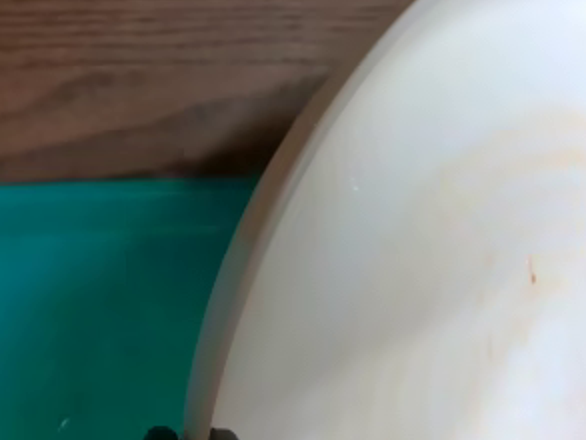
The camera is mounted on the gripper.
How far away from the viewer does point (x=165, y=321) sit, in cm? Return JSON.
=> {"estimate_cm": 21.7}
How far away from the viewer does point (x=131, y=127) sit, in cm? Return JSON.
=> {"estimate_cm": 21.6}
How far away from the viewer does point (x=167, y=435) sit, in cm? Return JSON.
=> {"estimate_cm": 8.8}
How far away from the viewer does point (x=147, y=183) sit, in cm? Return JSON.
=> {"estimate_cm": 21.1}
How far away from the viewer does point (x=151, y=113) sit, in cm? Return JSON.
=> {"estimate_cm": 21.7}
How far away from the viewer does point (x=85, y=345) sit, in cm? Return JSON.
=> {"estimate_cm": 21.2}
